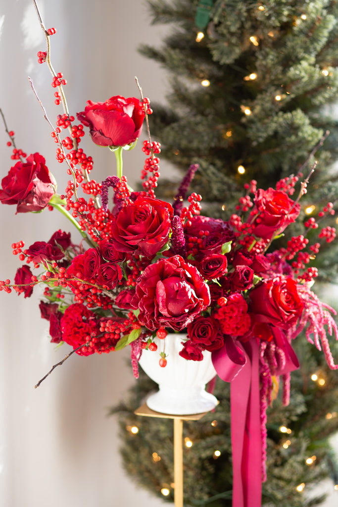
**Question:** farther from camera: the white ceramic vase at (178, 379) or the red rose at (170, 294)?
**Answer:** The white ceramic vase is the more distant one.

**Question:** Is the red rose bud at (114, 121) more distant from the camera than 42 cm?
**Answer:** yes

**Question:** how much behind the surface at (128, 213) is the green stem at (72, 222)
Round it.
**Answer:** The green stem at (72, 222) is farther by 15 cm.

